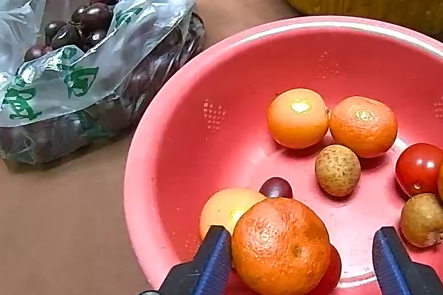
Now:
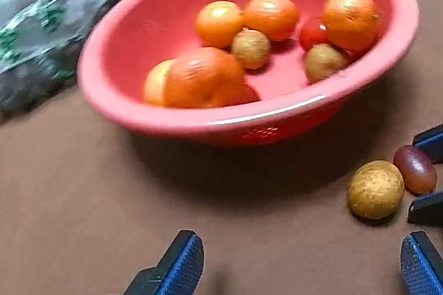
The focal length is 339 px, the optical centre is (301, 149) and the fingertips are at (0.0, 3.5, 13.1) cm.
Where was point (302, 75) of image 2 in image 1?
[393, 214]
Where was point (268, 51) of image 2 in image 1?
[357, 179]
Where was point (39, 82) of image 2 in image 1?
[63, 141]
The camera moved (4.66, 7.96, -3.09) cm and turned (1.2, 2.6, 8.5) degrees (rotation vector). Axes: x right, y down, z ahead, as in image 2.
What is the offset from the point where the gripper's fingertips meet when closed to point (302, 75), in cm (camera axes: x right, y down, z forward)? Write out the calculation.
Match in image 1: (393, 214)
Lens distortion: small
With the camera's turn undone = (393, 214) rotated by (-1.2, -2.6, -8.5) degrees = (386, 207)
Disparity in y = 207 - 75 = 132 px
Pixels from centre = 207 - 149 = 58 px
Depth = (focal length * move down - pixels from centre * move ahead) / disparity = (339 * 7.96 - 58 * (-3.09)) / 132 = (2698.44 - (-179.22)) / 132 = 2877.66 / 132 = 21.8 cm
Right of the camera = (x - centre x) * depth / focal length = (302 - 301) * 21.8 / 339 = 0.1 cm
Down from the camera = (y - centre y) * depth / focal length = (75 - 149) * 21.8 / 339 = -4.8 cm
Offset = (right, down, depth) - fingertips = (0.1, -4.8, 21.8) - (0.0, 3.5, 13.1) = (0.1, -8.3, 8.7) cm
Between the fingers? no
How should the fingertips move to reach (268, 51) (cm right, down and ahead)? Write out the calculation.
Match in image 1: (357, 179)
Lens distortion: small
With the camera's turn undone = (357, 179) rotated by (-1.2, -2.6, -8.5) degrees = (346, 178)
Disparity in y = 178 - 51 = 127 px
Pixels from centre = 178 - 149 = 29 px
Depth = (focal length * move down - pixels from centre * move ahead) / disparity = (339 * 7.96 - 29 * (-3.09)) / 127 = (2698.44 - (-89.61)) / 127 = 2788.05 / 127 = 22.0 cm
Right of the camera ~ -2.3 cm
Down from the camera ~ -6.6 cm
Offset = (right, down, depth) - fingertips = (-2.3, -6.6, 22.0) - (0.0, 3.5, 13.1) = (-2.3, -10.1, 8.9) cm
Between the fingers? no
